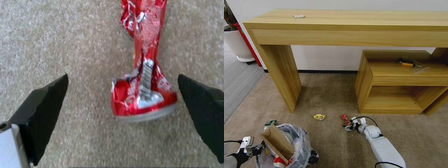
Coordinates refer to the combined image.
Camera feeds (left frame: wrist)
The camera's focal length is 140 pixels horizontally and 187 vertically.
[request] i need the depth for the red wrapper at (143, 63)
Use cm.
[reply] 12.2
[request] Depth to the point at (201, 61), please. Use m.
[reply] 0.139
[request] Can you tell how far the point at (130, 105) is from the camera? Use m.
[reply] 0.113
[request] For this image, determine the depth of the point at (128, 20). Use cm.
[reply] 15.3
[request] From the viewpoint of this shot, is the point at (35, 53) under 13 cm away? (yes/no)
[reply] No.
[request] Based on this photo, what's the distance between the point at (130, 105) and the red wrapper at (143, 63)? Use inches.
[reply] 1.3
